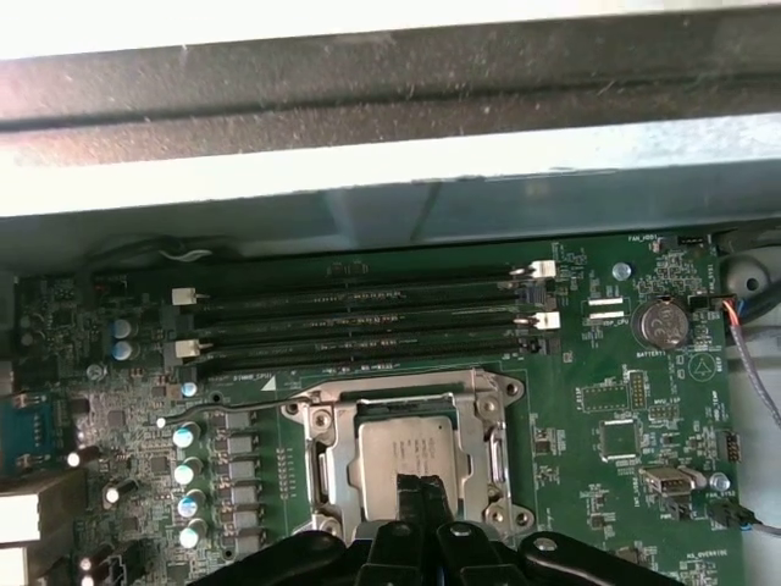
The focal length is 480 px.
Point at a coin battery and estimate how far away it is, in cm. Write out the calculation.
Position in the image: (662, 324)
Edges: (633, 334), (688, 316)
Apparent span = sqrt((688 - 633)^2 + (334 - 316)^2) = 58 px
Real span: about 2.4 cm
Distance from the camera = focal length * real span / apparent span = 480 * 2.4 / 58 = 19.9 cm
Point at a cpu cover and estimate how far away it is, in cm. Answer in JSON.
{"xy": [402, 392], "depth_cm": 20.4}
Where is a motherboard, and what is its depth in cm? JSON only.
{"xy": [610, 404], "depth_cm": 20.8}
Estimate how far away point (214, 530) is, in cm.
20.3
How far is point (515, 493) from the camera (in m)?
0.206
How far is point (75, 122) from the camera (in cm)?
5.7
